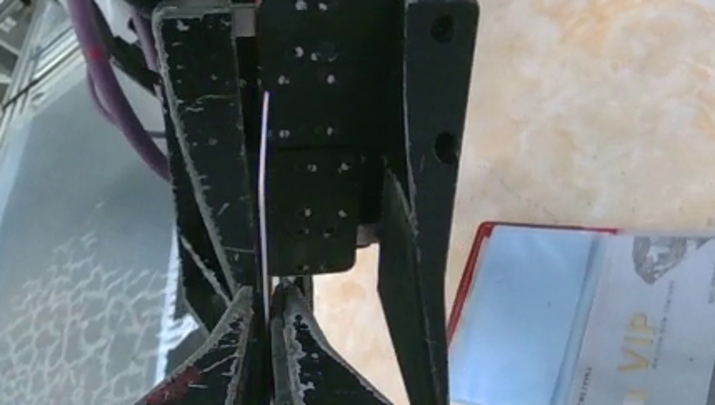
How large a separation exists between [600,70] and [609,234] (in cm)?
10.8

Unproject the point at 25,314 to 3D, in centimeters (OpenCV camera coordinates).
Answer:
(-32.8, 11.1, 68.4)

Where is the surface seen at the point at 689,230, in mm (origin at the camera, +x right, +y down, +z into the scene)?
(141, 12, 322)

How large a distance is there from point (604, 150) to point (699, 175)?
0.167 feet

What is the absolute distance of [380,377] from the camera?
1.317ft

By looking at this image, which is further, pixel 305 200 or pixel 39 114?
pixel 39 114

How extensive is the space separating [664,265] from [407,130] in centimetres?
17.6

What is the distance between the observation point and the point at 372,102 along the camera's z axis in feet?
0.719

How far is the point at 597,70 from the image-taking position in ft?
1.356

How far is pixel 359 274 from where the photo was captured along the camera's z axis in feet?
1.476

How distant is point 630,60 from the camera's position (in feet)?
1.322

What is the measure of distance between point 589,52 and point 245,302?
1.131 feet

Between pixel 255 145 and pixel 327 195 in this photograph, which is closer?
pixel 255 145

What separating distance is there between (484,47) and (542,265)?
0.582ft

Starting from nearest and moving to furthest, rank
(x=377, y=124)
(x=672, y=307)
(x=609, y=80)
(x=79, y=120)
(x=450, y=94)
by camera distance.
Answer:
(x=450, y=94), (x=377, y=124), (x=672, y=307), (x=609, y=80), (x=79, y=120)

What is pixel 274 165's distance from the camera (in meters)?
0.222

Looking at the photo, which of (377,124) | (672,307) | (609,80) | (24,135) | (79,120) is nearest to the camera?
(377,124)

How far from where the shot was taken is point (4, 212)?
85.4cm

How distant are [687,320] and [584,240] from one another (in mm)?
64

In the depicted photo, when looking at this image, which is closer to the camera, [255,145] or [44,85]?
[255,145]

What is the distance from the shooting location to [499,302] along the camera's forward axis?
0.366 m

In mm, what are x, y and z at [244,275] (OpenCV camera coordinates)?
(-30, 19, 185)

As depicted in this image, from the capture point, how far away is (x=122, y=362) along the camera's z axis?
546 mm
